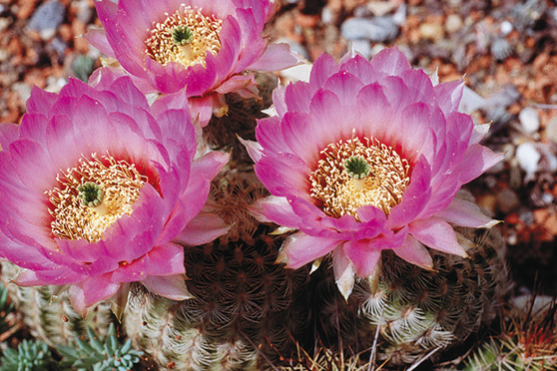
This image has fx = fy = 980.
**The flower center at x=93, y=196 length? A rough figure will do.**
3 cm.

